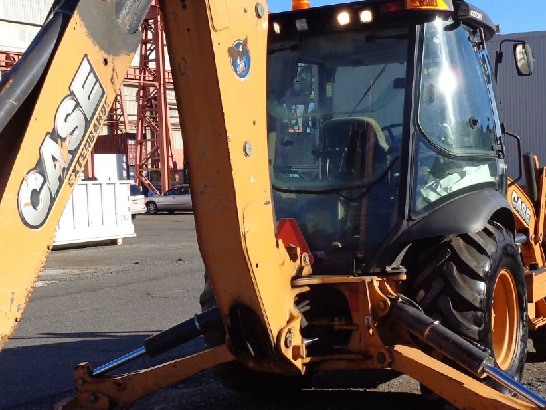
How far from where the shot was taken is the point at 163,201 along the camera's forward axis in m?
43.3

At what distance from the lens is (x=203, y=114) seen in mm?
5154

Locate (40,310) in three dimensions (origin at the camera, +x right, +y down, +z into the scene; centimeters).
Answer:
(-293, 133, 1324)

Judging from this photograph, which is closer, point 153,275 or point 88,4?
point 88,4

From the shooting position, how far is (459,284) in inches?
245

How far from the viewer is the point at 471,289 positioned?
6.23 metres

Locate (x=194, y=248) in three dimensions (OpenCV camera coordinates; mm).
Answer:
(-1700, 954, 22940)

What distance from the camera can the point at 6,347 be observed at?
33.6 ft

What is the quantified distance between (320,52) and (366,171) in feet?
2.93

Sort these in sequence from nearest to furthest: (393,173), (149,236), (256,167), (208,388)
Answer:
(256,167)
(393,173)
(208,388)
(149,236)

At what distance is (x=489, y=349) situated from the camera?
636cm

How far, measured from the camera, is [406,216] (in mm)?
6446

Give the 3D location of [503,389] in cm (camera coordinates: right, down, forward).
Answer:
(126, 101, 582)

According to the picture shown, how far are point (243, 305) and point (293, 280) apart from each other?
0.43 m

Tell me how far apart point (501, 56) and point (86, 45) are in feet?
14.6

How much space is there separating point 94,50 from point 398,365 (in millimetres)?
2647

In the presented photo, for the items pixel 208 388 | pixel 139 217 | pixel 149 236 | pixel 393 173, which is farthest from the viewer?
pixel 139 217

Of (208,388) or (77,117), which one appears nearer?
(77,117)

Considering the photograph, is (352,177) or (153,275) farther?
(153,275)

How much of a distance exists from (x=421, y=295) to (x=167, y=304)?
7.36m

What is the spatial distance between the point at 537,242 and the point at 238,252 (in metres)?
3.94

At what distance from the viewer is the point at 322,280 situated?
589 cm

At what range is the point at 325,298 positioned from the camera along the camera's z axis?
6.17 m
